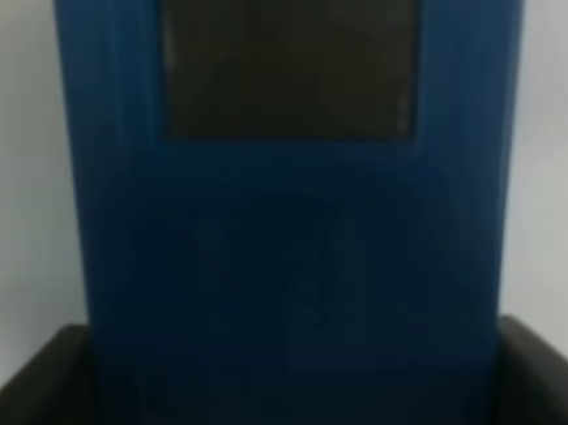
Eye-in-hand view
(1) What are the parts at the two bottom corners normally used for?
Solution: gripping and holding objects
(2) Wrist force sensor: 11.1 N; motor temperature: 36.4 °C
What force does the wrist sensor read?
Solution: The wrist force sensor reads 11.1 N.
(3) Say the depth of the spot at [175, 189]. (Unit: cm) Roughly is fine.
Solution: Roughly 10 cm.
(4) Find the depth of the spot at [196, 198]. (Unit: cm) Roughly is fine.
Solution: Its depth is about 10 cm.
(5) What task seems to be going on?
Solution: grasping or handling a dark blue object
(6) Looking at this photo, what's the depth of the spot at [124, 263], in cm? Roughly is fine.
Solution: The depth is 10 cm.
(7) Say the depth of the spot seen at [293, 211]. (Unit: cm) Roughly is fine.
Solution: 10 cm, roughly.
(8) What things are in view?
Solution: dark blue object with a dark rectangular panel, two black gripper tips, pale grey surface
